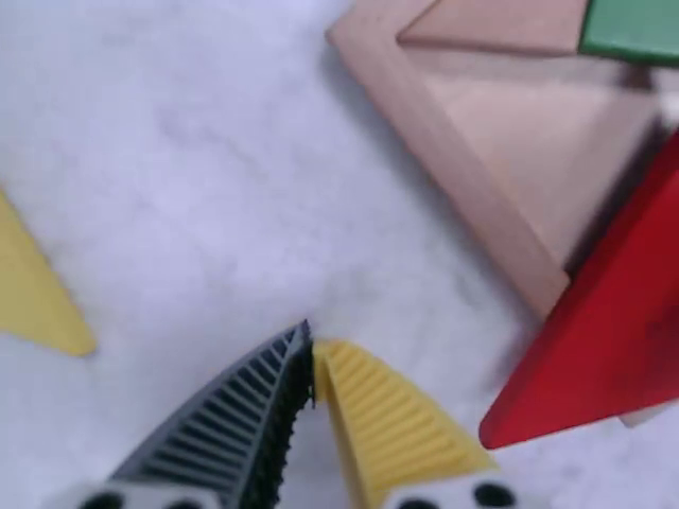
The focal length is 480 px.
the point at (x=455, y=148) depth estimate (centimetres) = 10.6
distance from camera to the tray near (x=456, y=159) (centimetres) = 10.7
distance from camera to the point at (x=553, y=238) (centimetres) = 11.9
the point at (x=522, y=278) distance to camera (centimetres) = 11.8
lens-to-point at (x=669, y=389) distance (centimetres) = 11.4
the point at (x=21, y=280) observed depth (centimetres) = 11.5
